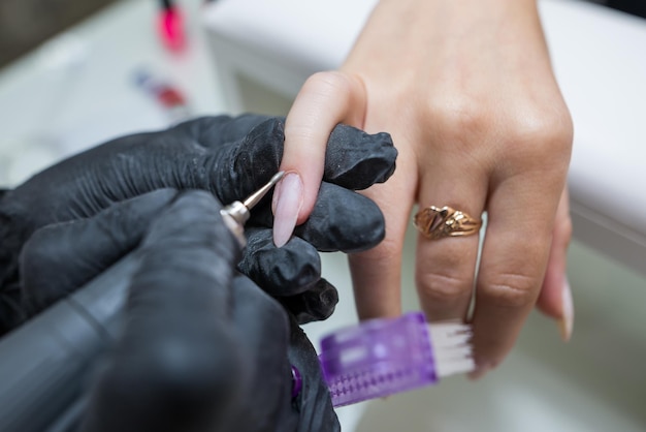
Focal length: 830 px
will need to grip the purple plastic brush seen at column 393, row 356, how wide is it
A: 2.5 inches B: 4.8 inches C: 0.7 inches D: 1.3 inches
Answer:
C
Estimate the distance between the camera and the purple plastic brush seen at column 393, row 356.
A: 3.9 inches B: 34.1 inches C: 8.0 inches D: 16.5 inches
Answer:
C
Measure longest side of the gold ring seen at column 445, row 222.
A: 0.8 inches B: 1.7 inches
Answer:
A
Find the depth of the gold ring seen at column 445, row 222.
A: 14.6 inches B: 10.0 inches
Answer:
B
